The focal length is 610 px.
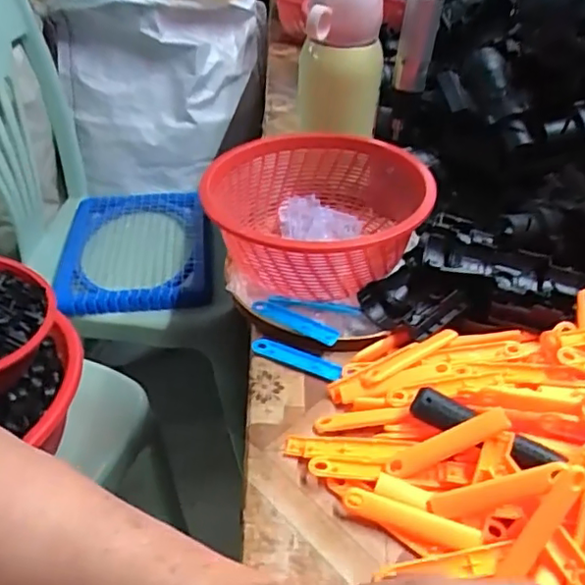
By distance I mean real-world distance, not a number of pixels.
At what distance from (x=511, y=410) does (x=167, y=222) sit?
35.14 inches

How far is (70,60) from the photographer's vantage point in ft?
3.636

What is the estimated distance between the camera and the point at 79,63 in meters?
1.116

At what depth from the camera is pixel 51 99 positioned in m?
1.079

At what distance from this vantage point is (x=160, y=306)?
3.143 ft

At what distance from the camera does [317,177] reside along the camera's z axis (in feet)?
1.896

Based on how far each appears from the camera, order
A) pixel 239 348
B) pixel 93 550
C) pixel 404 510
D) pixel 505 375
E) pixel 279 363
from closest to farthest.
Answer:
pixel 93 550 < pixel 404 510 < pixel 505 375 < pixel 279 363 < pixel 239 348

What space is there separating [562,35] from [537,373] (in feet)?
1.125

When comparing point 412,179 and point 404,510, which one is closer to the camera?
point 404,510

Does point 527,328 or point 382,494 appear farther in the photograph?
point 527,328

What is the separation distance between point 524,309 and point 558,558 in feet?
0.597

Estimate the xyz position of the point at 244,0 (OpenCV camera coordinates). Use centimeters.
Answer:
(-8.5, -52.2, 108.3)

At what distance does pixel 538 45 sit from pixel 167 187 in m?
0.817

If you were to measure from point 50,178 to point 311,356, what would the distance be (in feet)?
2.876

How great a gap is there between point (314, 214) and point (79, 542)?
36.0cm

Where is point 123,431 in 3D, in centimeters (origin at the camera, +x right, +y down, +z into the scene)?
(-22.7, 18.6, 81.0)

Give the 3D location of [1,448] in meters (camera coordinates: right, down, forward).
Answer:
(-0.156, 0.084, 0.325)

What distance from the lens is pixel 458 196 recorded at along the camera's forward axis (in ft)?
1.808

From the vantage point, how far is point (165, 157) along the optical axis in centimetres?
117.9

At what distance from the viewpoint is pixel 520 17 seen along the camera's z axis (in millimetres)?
557

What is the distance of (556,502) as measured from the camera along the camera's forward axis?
31.2 centimetres

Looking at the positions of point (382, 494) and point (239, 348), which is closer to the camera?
point (382, 494)

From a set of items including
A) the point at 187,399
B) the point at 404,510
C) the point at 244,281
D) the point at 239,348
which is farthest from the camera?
the point at 187,399
